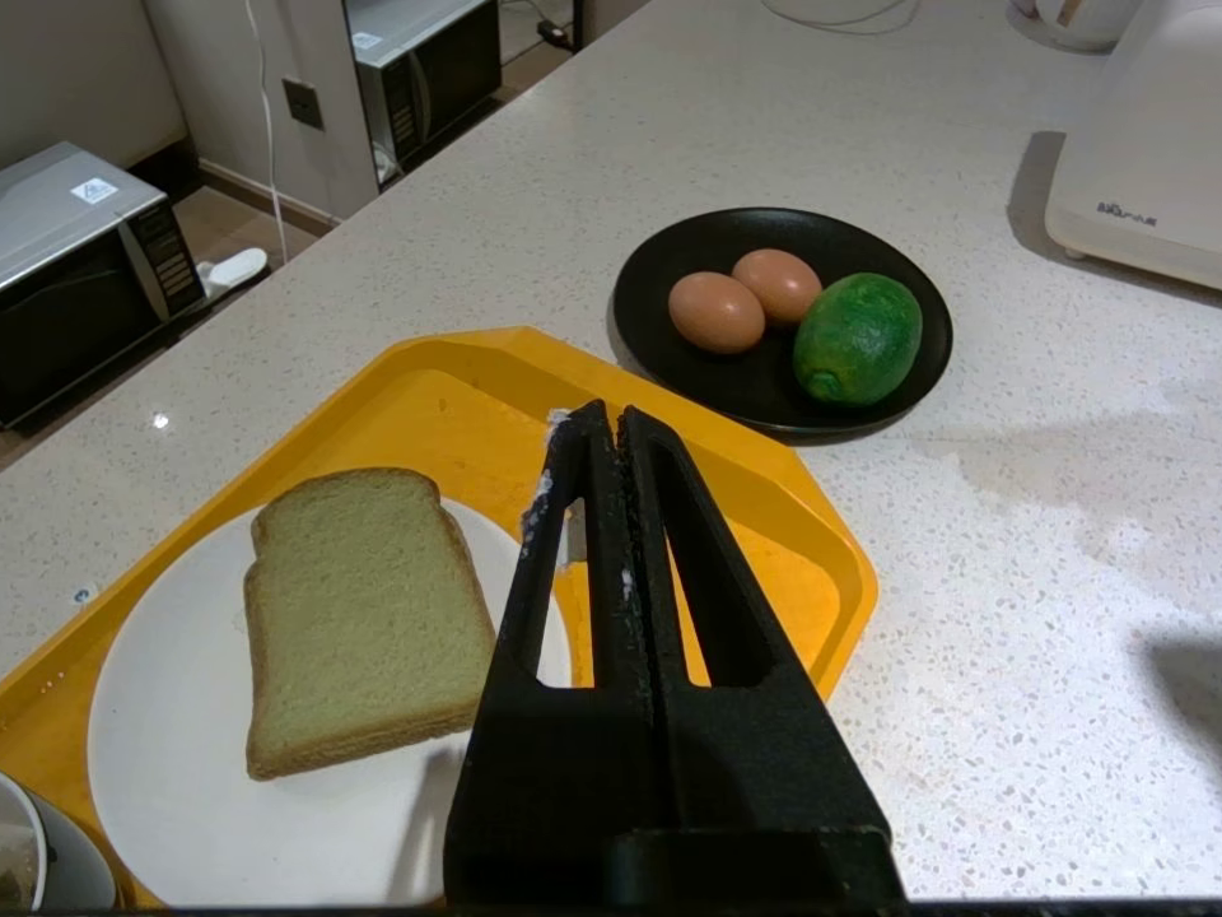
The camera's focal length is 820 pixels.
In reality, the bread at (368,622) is 4.0 in wide.
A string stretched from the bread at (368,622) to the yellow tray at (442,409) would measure 5.9 in.
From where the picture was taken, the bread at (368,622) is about 13.9 in away.
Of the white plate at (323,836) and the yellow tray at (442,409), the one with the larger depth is the yellow tray.
